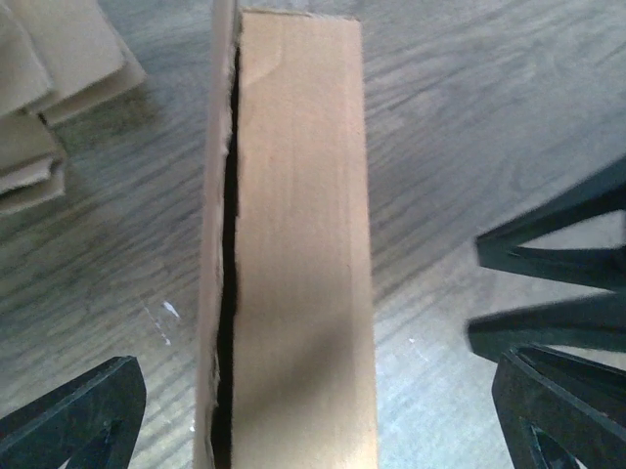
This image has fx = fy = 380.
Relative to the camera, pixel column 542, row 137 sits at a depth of 286 mm.
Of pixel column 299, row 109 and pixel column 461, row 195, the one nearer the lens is pixel column 299, row 109.
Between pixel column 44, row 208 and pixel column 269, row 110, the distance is 149 mm.
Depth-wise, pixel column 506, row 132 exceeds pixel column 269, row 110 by 137 mm.
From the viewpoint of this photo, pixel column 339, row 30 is 155 mm away.
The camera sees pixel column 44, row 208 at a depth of 207 mm.
